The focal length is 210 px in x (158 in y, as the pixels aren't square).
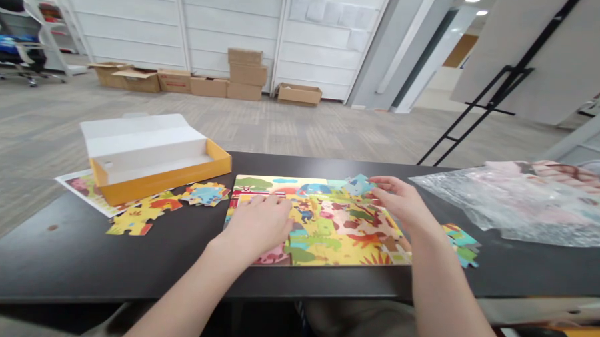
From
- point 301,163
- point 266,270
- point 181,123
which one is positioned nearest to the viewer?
point 266,270

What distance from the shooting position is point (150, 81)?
7.201 feet

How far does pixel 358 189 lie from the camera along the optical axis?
433mm

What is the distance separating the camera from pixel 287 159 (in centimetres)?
160.5

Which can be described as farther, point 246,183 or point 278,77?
point 278,77

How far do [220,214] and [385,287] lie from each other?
0.972ft

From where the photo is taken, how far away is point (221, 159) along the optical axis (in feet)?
1.381

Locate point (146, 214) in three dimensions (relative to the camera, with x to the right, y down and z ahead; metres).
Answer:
(-0.253, 0.101, 0.335)

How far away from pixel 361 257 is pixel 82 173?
0.547m

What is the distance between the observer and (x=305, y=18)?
7.015 feet

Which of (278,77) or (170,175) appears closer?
(170,175)

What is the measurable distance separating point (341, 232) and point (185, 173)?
319mm

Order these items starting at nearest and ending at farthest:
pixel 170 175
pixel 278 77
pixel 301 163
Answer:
pixel 170 175 → pixel 301 163 → pixel 278 77

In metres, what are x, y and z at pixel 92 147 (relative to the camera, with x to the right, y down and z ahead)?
(-0.412, -0.054, 0.378)

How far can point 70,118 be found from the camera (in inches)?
56.59

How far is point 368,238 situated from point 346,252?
0.059 metres

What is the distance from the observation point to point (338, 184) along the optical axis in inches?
19.19

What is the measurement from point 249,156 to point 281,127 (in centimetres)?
66.7

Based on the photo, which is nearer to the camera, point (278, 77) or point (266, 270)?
point (266, 270)

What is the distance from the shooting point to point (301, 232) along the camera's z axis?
14.11 inches

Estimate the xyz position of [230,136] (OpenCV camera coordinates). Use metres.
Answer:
(-0.585, -0.357, 1.677)

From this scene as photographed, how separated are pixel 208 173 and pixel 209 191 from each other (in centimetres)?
5.2

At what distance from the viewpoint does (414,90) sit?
9.864ft
